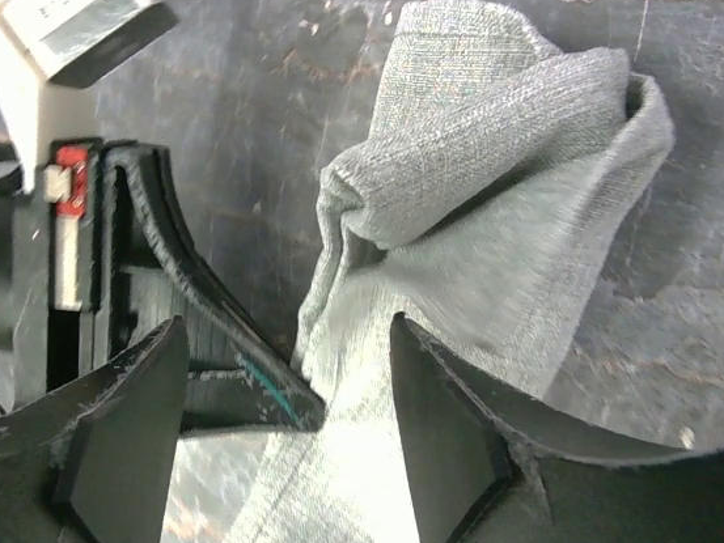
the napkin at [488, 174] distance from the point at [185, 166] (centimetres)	15.3
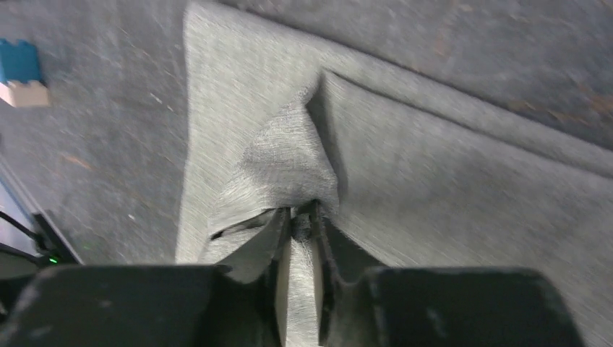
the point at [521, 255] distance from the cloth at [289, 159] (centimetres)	9.9
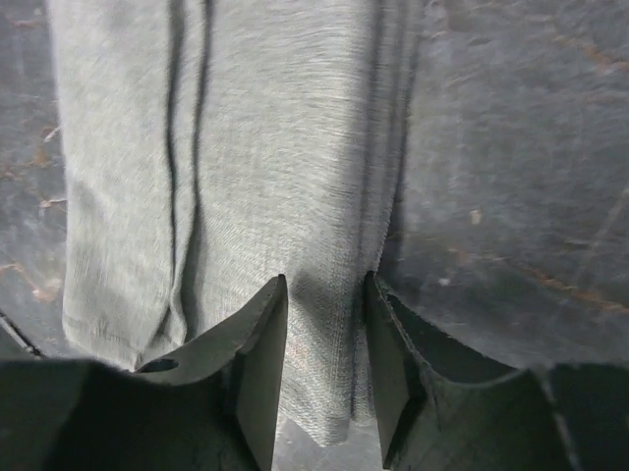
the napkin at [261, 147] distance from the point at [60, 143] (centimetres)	14.3
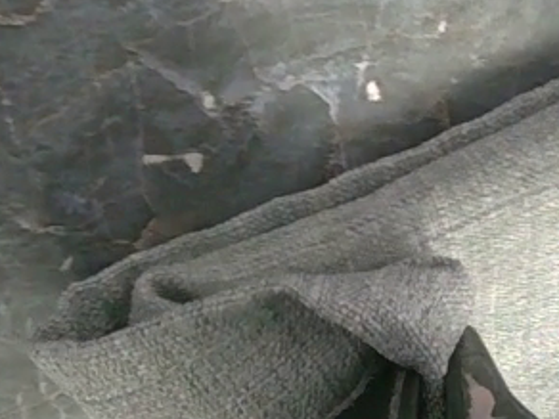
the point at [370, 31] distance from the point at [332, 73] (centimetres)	0.9
